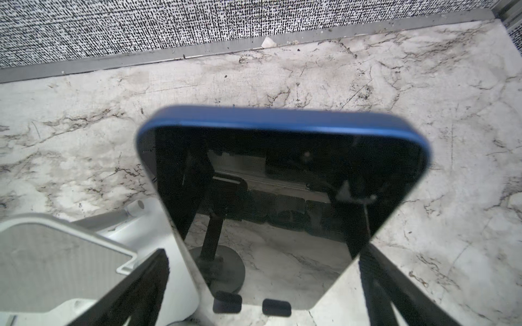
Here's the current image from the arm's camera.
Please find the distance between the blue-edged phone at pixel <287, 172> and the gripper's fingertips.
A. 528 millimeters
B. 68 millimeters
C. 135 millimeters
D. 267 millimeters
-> B. 68 millimeters
